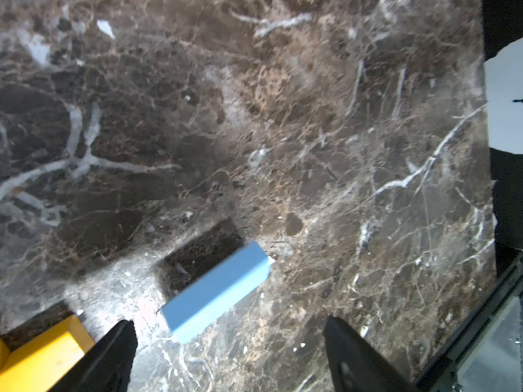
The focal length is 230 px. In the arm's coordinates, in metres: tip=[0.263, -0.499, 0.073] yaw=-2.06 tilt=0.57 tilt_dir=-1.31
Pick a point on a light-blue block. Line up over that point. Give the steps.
Light-blue block: at (217, 290)
Spot straight below the gripper: (209, 303)
Gap right in the image: about 0.004 m
Gap up in the image: about 0.005 m
Image right, in the arm's axes = (cos(yaw), sin(yaw)) = (cos(-2.06), sin(-2.06)) = (-0.470, -0.883)
Image up, in the arm's axes = (-sin(yaw), cos(yaw)) = (0.883, -0.470)
Move = gap right * image right + gap up * image up = 0.004 * (-0.470, -0.883) + 0.005 * (0.883, -0.470) = (0.003, -0.006) m
New position = tip + move = (0.263, -0.499) + (0.003, -0.006) = (0.266, -0.505) m
Distance to move = sqrt(0.003^2 + (-0.006)^2) = 0.007 m
Lined up to begin with (within 0.02 m)? 0.007 < 0.02, so yes
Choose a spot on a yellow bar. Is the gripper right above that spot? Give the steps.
Yellow bar: at (44, 350)
Spot straight below the gripper: (209, 303)
Gap right in the image: about -0.069 m
Gap up in the image: about -0.011 m
Image right, in the arm's axes = (cos(yaw), sin(yaw)) = (cos(-2.06), sin(-2.06)) = (-0.470, -0.883)
Image up, in the arm's axes = (-sin(yaw), cos(yaw)) = (0.883, -0.470)
Move = gap right * image right + gap up * image up = -0.069 * (-0.470, -0.883) + (-0.011) * (0.883, -0.470) = (0.023, 0.066) m
New position = tip + move = (0.263, -0.499) + (0.023, 0.066) = (0.286, -0.433) m
Distance to move = sqrt(0.023^2 + 0.066^2) = 0.070 m
Lined up (within 0.02 m)? 0.070 >= 0.02, so no
